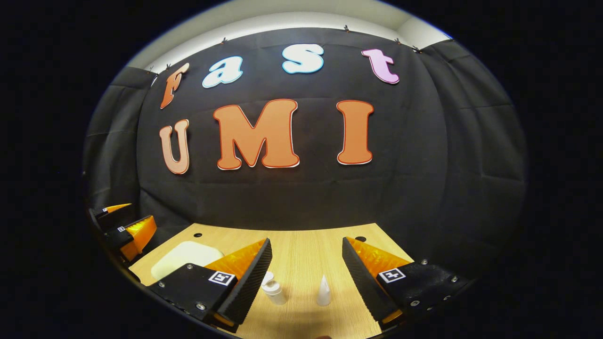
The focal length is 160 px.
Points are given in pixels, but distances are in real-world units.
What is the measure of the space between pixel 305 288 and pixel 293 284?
0.041 meters

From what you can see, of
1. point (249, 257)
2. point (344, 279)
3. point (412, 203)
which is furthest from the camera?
point (412, 203)

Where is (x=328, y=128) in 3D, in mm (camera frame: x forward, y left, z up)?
(561, -103, 200)

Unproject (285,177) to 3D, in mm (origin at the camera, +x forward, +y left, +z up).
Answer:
(616, 66, -16)

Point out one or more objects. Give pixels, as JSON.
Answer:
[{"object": "white cone-capped tube", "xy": [323, 291]}, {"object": "small white pump bottle", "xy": [273, 291]}]

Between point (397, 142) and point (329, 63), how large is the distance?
1.673 ft

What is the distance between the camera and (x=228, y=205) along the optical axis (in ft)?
2.151

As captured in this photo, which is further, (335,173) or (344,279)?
(335,173)

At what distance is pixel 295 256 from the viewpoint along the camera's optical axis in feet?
1.674

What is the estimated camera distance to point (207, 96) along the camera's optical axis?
496 millimetres

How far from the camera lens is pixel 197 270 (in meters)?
0.060

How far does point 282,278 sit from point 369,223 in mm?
541

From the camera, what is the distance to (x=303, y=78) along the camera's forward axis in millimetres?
497

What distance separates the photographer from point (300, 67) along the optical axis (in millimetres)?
481

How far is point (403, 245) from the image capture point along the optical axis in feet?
2.124

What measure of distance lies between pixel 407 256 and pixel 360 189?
0.404 meters

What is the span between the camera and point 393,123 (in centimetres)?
56.0
